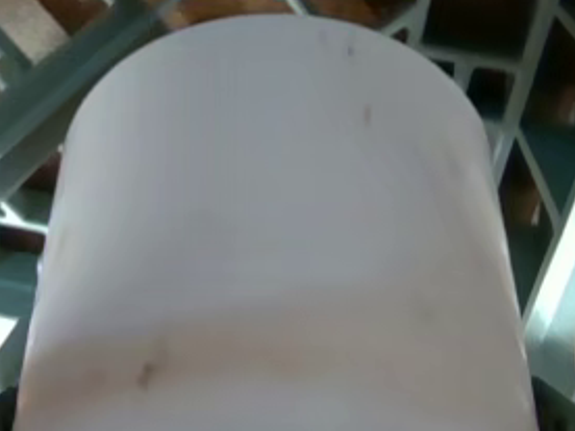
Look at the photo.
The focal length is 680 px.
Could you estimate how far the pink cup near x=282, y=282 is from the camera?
0.082 m
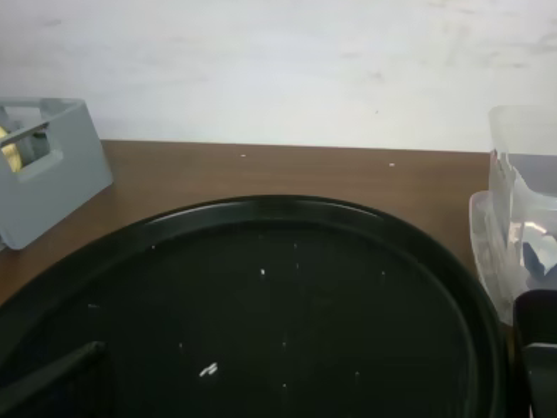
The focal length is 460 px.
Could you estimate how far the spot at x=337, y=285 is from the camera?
0.373 m
